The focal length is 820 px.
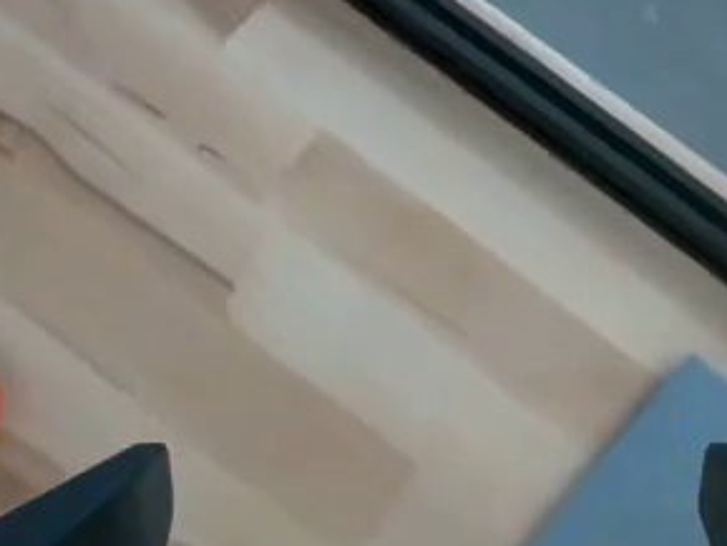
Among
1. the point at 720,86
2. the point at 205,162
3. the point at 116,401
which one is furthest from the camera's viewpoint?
the point at 720,86

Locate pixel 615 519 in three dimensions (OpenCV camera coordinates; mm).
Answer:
(94, 92, 299)

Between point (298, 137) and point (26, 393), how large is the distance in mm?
144

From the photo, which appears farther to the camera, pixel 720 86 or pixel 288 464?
pixel 720 86

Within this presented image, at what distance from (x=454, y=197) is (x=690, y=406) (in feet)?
0.410

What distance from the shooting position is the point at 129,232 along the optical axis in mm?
320

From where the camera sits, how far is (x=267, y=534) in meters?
0.292

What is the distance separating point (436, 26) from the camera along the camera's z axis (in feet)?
1.136

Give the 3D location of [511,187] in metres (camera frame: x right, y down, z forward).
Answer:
(0.062, -0.035, 0.345)

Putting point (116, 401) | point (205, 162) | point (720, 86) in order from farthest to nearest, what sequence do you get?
point (720, 86)
point (205, 162)
point (116, 401)

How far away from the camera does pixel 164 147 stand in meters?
0.332

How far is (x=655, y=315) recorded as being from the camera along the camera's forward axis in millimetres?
335

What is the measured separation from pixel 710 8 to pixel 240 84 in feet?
4.308

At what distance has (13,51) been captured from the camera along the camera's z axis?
0.337 m

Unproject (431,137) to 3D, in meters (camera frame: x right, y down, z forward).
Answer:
(0.029, -0.056, 0.347)

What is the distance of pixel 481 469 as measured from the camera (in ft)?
1.009

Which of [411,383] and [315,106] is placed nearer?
[411,383]

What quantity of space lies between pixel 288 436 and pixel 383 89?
5.91 inches

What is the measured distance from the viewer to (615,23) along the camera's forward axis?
1.388 meters

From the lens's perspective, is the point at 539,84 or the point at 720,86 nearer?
the point at 539,84

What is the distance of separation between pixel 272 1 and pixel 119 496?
1.001 ft

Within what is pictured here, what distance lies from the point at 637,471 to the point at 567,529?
0.036 metres

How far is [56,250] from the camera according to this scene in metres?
0.314
